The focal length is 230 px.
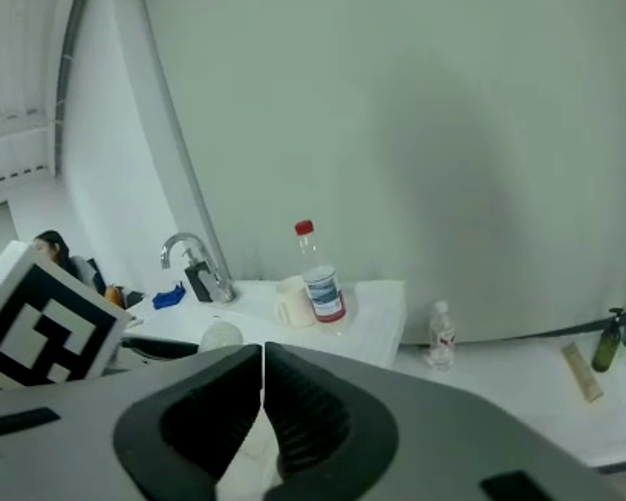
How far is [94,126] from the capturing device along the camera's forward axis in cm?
103.8

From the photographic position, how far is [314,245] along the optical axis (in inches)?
17.05

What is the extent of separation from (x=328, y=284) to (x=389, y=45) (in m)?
0.600

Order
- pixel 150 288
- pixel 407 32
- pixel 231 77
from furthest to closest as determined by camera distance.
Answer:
pixel 150 288 → pixel 231 77 → pixel 407 32

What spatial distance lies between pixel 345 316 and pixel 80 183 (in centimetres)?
316.6

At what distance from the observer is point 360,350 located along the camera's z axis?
0.421 meters

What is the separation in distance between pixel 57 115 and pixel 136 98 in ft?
8.520

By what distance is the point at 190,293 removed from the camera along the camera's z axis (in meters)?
0.938

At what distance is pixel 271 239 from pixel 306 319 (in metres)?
0.452

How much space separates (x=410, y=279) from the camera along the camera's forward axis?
0.713 meters

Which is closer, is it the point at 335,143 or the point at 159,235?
the point at 335,143

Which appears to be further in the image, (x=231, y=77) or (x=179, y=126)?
(x=179, y=126)

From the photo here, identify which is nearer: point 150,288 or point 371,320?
point 371,320

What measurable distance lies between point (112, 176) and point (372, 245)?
1626mm

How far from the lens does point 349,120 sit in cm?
59.3

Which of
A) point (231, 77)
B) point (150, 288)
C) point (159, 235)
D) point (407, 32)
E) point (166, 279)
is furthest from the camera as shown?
point (150, 288)

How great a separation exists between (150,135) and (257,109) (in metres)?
0.538

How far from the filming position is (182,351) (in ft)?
0.685

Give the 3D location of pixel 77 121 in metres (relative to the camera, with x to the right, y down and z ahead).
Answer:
(-2.134, -1.183, 1.234)

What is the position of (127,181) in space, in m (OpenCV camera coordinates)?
(-1.043, -0.385, 1.006)

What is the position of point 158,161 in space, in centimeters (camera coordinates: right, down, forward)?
(-66.6, -38.8, 81.4)

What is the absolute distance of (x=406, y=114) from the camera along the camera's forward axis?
1.738 feet

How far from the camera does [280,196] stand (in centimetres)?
79.2
